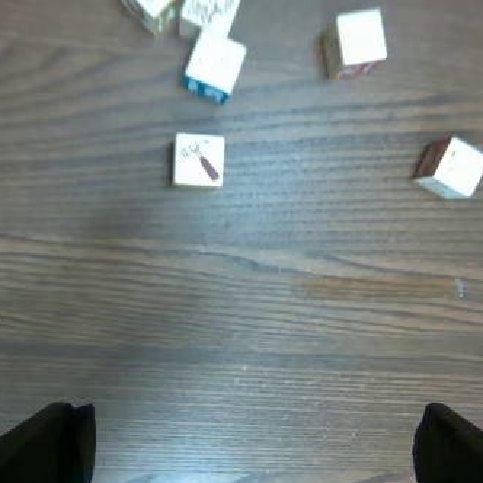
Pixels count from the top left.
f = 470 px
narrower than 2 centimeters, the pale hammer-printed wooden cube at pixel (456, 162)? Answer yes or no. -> No
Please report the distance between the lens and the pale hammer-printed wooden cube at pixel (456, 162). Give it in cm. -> 31.2
